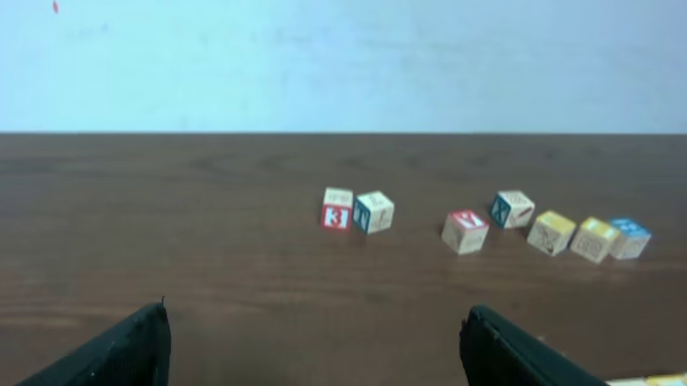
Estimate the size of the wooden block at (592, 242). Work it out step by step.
Actual size ≈ 3.9 cm
Endpoints: (585, 257), (603, 223)
Apparent size = √((603 - 585)² + (257 - 223)²) = 38 px
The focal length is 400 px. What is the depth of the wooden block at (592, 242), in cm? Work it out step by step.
Distance from the camera = focal length · actual size / apparent size = 400 · 3.9 / 38 = 41.1 cm
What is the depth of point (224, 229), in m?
0.41
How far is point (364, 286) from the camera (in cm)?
35.1
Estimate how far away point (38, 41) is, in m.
0.50
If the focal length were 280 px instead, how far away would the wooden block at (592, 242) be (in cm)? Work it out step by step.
Distance from the camera = focal length · actual size / apparent size = 280 · 3.9 / 38 = 28.7 cm
